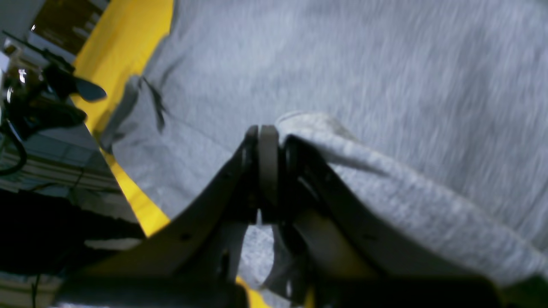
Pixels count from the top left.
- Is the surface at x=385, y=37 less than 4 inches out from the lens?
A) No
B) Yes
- A) No
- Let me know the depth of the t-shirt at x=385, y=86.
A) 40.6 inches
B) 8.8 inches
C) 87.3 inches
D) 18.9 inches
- B) 8.8 inches
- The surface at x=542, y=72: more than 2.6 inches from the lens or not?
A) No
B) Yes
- B) Yes
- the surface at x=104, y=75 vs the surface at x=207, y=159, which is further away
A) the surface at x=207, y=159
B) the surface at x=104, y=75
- B) the surface at x=104, y=75
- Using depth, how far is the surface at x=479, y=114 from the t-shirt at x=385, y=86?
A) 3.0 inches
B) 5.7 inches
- A) 3.0 inches
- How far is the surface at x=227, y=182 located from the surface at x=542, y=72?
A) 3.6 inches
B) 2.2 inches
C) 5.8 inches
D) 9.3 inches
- D) 9.3 inches
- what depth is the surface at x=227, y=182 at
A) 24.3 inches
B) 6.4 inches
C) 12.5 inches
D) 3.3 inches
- D) 3.3 inches
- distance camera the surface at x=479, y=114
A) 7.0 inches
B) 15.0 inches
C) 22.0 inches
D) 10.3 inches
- A) 7.0 inches
